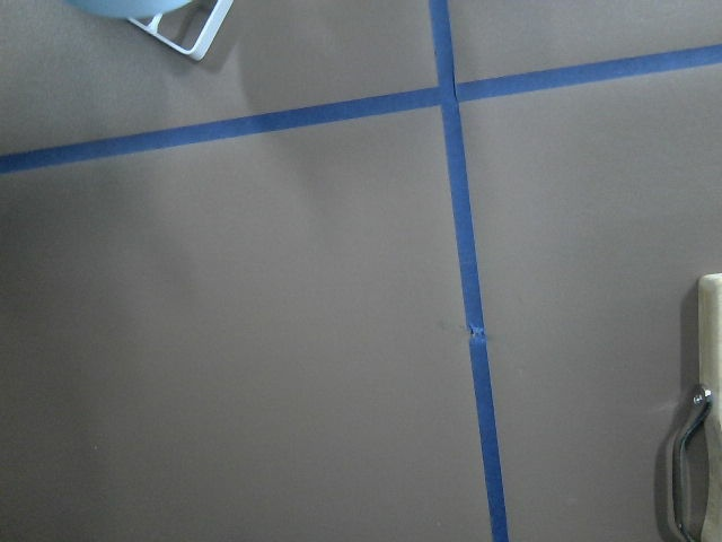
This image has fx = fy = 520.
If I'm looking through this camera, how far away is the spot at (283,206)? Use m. 0.298
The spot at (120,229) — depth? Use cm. 30.2
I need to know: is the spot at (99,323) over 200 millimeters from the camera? yes
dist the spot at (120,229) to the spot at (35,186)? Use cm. 5.4
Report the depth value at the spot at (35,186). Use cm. 30.0
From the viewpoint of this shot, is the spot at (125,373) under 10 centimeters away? no
